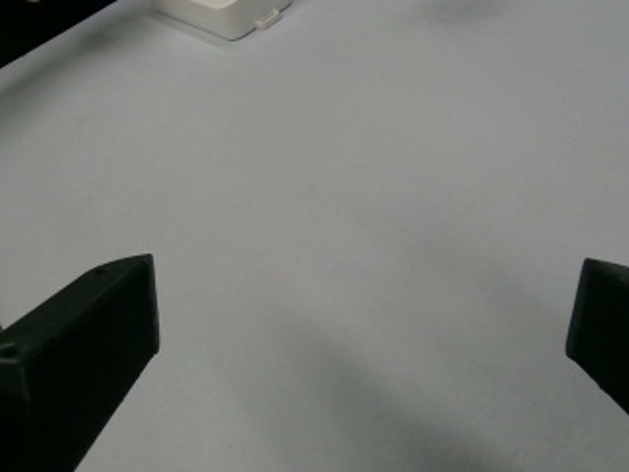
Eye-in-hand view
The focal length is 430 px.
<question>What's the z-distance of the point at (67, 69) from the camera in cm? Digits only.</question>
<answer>42.1</answer>
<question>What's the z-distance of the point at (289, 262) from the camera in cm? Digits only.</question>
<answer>20.0</answer>
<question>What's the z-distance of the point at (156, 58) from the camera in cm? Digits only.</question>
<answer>37.9</answer>
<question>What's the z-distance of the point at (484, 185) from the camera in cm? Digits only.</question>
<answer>19.3</answer>
